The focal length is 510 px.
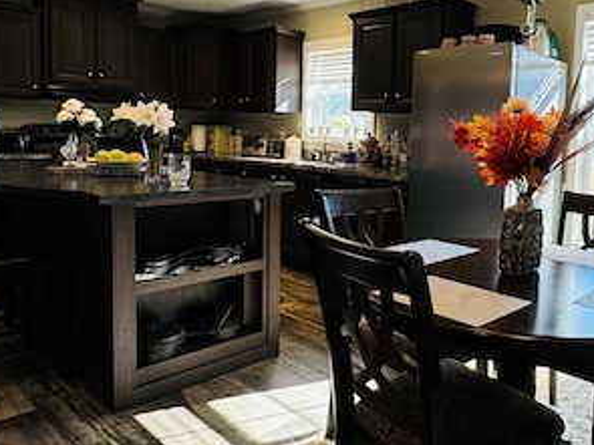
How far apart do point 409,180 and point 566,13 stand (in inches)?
62.8

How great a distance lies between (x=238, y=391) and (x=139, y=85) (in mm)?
4101

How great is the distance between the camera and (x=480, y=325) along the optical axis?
3.83ft

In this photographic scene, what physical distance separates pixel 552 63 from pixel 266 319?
92.7 inches

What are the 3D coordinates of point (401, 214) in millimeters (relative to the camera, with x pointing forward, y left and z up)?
(2261, -483, 40)

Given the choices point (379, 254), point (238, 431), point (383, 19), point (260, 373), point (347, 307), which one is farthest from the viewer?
point (383, 19)

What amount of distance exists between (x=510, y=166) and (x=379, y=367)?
71cm

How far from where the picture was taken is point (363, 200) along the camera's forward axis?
7.02ft

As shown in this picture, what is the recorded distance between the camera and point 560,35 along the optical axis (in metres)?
3.11

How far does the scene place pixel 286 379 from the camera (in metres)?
2.71

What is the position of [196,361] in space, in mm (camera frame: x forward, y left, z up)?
(2734, 427, -646)

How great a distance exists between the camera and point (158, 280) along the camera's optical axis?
8.39ft

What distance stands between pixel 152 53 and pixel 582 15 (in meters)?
4.50

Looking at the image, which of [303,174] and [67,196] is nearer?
[67,196]

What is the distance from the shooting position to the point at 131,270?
2464 millimetres

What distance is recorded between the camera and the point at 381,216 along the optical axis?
86.8 inches

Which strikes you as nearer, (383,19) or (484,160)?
(484,160)

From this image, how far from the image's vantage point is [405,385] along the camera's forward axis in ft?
4.90

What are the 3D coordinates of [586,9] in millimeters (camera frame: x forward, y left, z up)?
(2936, -1903, 1410)

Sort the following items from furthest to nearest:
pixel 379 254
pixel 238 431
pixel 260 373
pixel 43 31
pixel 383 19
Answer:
pixel 43 31
pixel 383 19
pixel 260 373
pixel 238 431
pixel 379 254

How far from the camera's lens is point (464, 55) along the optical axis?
3100 mm

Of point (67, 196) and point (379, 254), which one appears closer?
point (379, 254)

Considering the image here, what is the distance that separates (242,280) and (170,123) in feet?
3.04
